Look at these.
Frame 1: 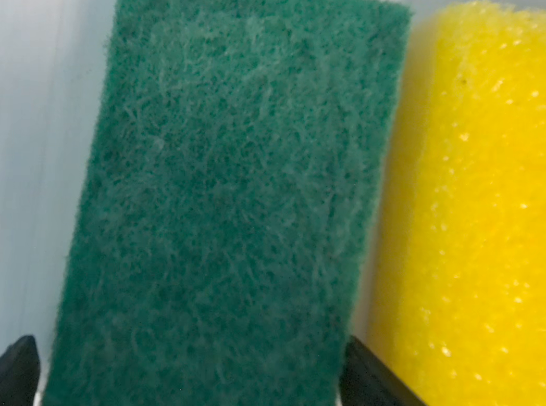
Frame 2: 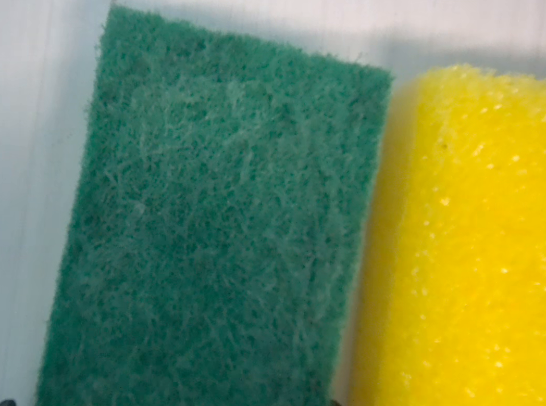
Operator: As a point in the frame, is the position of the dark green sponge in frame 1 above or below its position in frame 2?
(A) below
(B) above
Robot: (B) above
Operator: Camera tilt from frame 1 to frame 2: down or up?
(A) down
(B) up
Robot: (B) up
